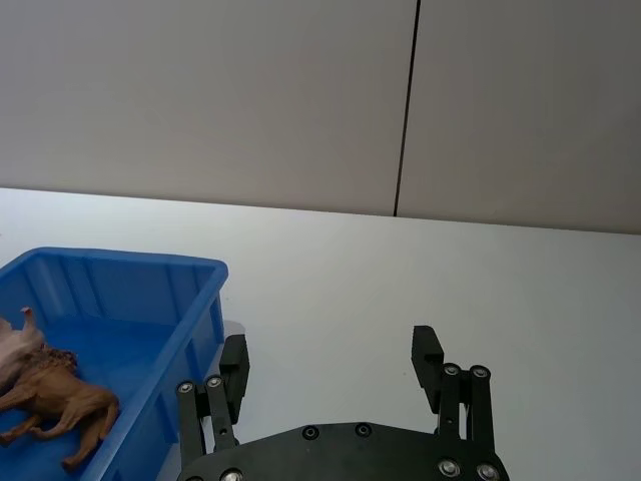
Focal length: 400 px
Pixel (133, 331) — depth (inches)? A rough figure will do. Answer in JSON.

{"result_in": 14}

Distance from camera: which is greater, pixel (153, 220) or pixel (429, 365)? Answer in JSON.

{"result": "pixel (153, 220)"}

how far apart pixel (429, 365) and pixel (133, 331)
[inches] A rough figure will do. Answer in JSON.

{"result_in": 11}

